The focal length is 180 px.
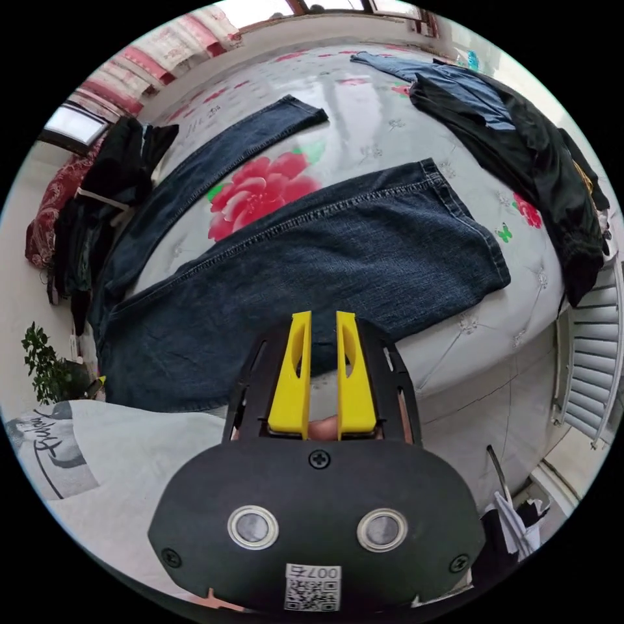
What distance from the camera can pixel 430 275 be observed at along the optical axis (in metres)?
0.169

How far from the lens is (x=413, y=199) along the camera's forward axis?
17.8 cm

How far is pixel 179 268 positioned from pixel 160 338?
0.132 m

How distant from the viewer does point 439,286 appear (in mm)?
165

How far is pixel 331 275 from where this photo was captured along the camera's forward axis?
19.4cm

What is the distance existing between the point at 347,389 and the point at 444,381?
17.9 centimetres

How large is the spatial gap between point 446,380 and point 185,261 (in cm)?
41.9

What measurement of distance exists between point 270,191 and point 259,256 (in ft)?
0.354

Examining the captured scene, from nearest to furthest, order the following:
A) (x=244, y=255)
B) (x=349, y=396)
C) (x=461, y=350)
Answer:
1. (x=349, y=396)
2. (x=461, y=350)
3. (x=244, y=255)

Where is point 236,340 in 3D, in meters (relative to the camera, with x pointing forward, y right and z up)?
(0.219, -0.097, -0.029)

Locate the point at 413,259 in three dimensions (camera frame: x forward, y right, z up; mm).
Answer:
(176, 110, 64)

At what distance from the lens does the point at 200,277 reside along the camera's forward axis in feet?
0.769

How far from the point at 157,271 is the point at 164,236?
0.074m

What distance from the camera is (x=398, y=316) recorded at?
0.174 metres

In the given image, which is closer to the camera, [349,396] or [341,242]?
[349,396]

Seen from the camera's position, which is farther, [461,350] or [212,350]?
[212,350]

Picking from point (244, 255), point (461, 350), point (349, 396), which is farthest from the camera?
point (244, 255)

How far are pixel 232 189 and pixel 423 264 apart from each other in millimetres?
309

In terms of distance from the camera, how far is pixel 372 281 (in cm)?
18.3

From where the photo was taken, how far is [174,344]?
9.82 inches

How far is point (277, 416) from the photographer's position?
0.201ft

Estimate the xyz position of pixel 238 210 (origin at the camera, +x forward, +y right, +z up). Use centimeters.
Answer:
(23.7, -11.5, 16.2)
